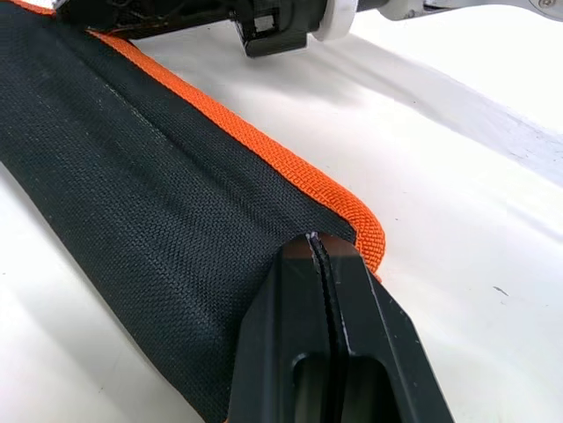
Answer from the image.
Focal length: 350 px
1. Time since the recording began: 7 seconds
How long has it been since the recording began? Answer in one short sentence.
It has been 7 seconds since the recording began.
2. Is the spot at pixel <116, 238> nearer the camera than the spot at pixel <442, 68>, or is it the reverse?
spot at pixel <116, 238>
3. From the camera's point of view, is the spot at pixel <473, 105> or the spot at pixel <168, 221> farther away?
spot at pixel <473, 105>
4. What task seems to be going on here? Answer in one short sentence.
Robot grippers seem to be handling a piece of black fabric with orange edging, perhaps to fold or spread it.
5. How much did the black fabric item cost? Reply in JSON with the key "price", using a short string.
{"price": "can't tell from the photo"}
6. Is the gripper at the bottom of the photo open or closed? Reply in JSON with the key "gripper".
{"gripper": "closed"}
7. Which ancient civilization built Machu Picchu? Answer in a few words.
The Inca civilization
